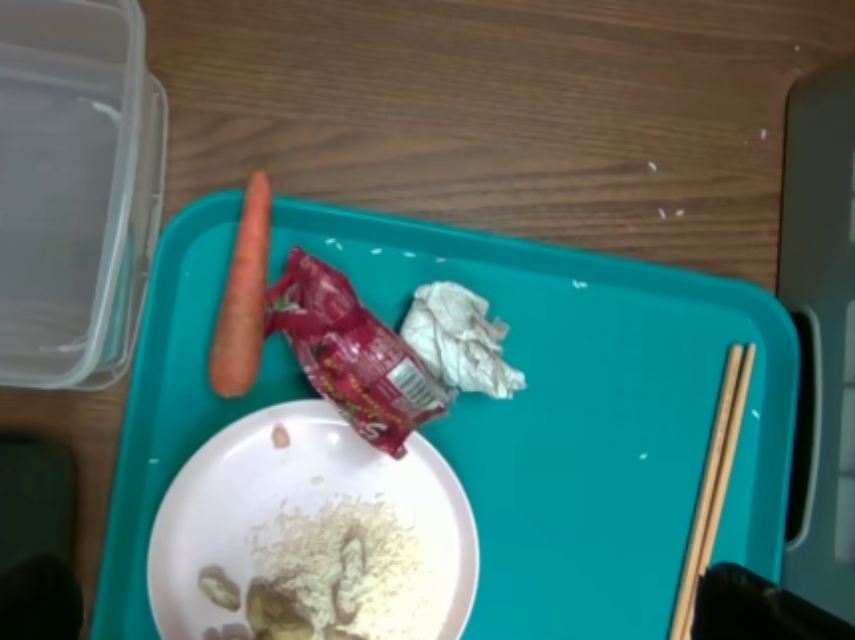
> Would swinging the camera left bring the plate at [249, 478] closer to the middle of the image?
[A] yes [B] no
[A]
> If I push the plate at [249, 478] from its right side, will it move away from the centre or toward the centre of the photo?
[A] away from the centre [B] toward the centre
[A]
